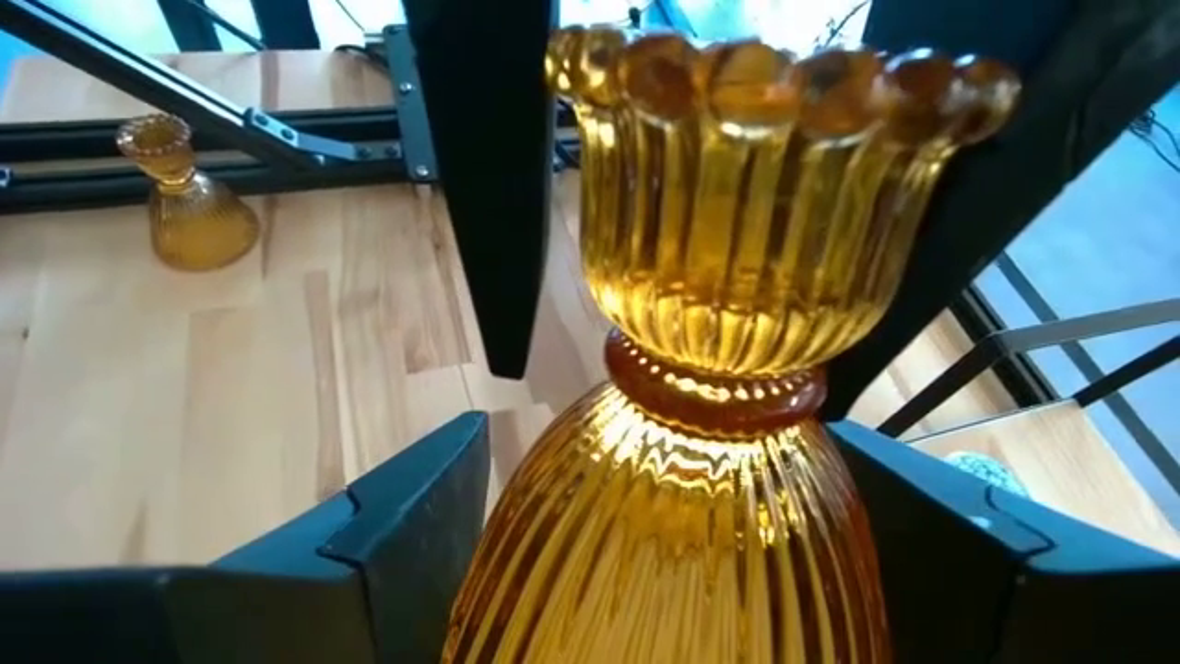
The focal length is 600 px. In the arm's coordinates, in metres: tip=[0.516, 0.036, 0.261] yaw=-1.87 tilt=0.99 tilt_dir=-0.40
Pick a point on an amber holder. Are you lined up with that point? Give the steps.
Amber holder: pixel (718, 369)
Where the gripper would land if lowered vertically: (660, 435)
Offset right in the image ≈ -0.004 m
Offset up in the image ≈ -0.013 m (measured in the arm's xy plane; from this camera angle, the point appears above the landing spot)
Image right, in the arm's axes = (cos(yaw), sin(yaw)) = (cos(-1.87), sin(-1.87)) = (-0.295, -0.956)
Image up, in the arm's axes = (-sin(yaw), cos(yaw)) = (0.956, -0.295)
Move = offset right × image right + offset up × image up = -0.004 × (-0.295, -0.956) + (-0.013) × (0.956, -0.295) = (-0.011, 0.008) m
Goal = tip + move = (0.516, 0.036) + (-0.011, 0.008) = (0.505, 0.044) m
Distance to move = √((-0.011)² + 0.008²) = 0.014 m
Lined up (within 0.02 m)? 0.014 < 0.02, so yes
